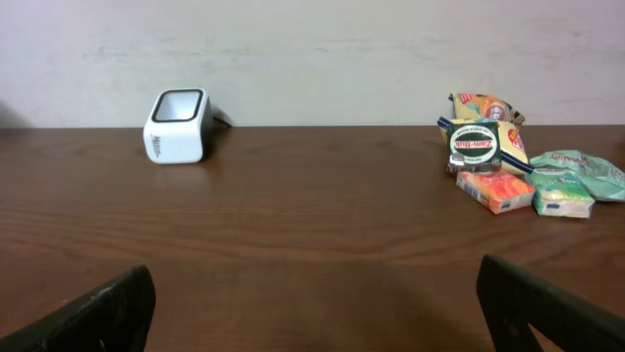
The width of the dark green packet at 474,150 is 0.06m.
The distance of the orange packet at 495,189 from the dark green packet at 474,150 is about 0.06m.
